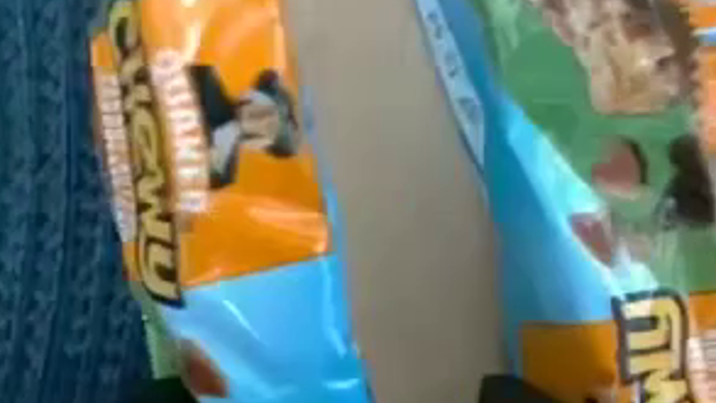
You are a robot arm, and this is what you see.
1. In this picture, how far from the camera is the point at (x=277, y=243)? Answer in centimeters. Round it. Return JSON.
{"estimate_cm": 8}
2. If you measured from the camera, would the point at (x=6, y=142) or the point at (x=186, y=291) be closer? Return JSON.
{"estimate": "point at (x=186, y=291)"}
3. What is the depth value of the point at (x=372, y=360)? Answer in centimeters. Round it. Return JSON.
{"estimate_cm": 11}
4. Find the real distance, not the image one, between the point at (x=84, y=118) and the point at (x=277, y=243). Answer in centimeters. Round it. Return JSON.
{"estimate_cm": 4}
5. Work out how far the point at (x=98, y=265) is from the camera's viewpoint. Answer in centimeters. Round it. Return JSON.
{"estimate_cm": 10}
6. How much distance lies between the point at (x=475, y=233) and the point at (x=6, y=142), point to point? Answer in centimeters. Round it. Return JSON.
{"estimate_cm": 6}
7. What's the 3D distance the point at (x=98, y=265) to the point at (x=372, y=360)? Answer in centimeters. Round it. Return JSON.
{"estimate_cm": 4}
